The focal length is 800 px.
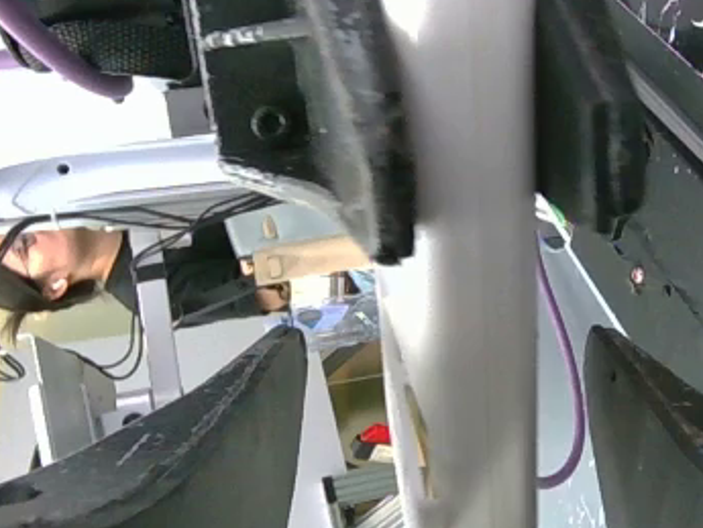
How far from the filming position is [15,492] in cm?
7.9

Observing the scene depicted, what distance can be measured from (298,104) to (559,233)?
1.392 feet

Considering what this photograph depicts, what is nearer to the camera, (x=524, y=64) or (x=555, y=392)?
(x=524, y=64)

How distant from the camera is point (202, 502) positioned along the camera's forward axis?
9.0cm

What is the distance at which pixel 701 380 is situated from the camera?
0.390m

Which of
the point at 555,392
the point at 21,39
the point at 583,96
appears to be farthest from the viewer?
the point at 555,392

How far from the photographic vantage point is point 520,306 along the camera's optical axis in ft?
0.314

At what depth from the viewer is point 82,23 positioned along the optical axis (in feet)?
0.705

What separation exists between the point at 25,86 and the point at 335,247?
0.755m

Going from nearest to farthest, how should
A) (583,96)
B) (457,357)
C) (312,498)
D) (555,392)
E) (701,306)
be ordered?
(583,96) < (457,357) < (701,306) < (555,392) < (312,498)

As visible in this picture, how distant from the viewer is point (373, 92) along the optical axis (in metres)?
0.078

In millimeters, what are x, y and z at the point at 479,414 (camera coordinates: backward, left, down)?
(-102, -17, 19)

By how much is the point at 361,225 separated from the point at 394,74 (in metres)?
0.016

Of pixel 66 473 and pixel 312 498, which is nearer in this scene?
pixel 66 473

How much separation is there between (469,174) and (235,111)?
6.7 centimetres

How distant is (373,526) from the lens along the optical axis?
2322mm

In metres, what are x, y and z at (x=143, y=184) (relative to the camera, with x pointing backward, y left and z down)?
(-0.440, 0.109, -0.043)

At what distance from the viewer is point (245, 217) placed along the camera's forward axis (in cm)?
101.2

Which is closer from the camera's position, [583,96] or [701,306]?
[583,96]

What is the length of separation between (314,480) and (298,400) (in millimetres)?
2276

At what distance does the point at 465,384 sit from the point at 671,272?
34.4 cm

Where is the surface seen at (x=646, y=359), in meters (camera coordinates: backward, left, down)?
(-0.117, -0.045, 0.015)

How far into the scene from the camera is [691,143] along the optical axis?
15.12 inches
